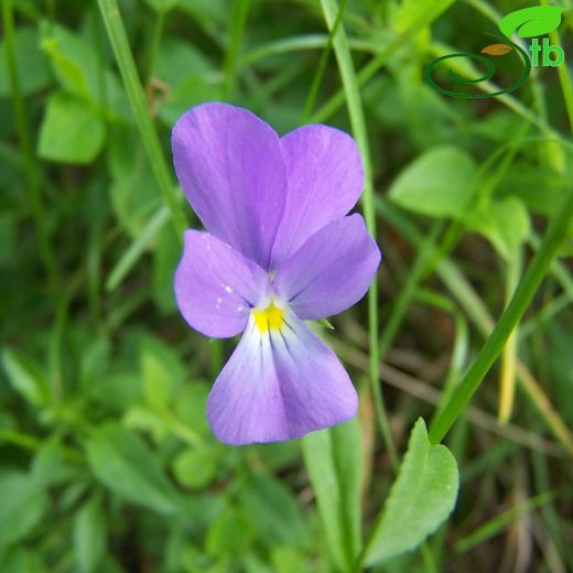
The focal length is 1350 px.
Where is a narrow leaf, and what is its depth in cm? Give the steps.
Location: (415, 498)
Edges: (380, 562), (441, 444)
Apparent size = √((441 − 380)² + (562 − 444)²) = 133 px
Physical size ≈ 1.3 cm
Distance = focal length × physical size ÷ apparent size = 1350 × 1.3 ÷ 133 = 13.2 cm
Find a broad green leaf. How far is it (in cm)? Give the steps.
Location: (337, 486)
Edges: (332, 428), (345, 569)
Apparent size = √((345 − 332)² + (569 − 428)²) = 142 px
Physical size ≈ 1.6 cm
Distance = focal length × physical size ÷ apparent size = 1350 × 1.6 ÷ 142 = 15.2 cm
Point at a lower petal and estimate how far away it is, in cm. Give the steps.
Location: (279, 387)
Edges: (207, 410), (343, 367)
Apparent size = √((343 − 207)² + (410 − 367)²) = 143 px
Physical size ≈ 1.3 cm
Distance = focal length × physical size ÷ apparent size = 1350 × 1.3 ÷ 143 = 12.3 cm
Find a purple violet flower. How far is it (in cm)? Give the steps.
Location: (271, 265)
Edges: (255, 116), (284, 436)
Apparent size = √((284 − 255)² + (436 − 116)²) = 321 px
Physical size ≈ 3.0 cm
Distance = focal length × physical size ÷ apparent size = 1350 × 3.0 ÷ 321 = 12.6 cm
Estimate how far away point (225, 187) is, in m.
0.12
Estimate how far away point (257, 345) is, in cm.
12.7
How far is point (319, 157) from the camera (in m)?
0.12
